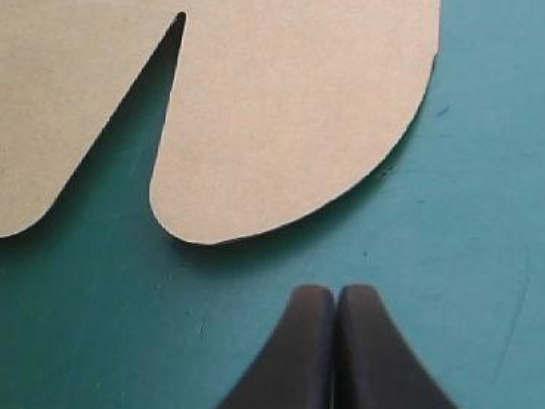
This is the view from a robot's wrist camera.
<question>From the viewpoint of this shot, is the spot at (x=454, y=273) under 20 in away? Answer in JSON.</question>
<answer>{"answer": true}</answer>
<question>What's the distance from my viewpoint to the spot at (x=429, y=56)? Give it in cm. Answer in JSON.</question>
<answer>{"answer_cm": 26.6}</answer>
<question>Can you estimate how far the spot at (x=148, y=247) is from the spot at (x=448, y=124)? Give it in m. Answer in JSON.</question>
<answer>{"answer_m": 0.113}</answer>
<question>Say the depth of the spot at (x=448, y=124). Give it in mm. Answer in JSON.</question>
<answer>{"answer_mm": 258}</answer>
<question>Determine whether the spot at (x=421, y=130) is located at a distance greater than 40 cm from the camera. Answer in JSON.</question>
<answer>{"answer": false}</answer>
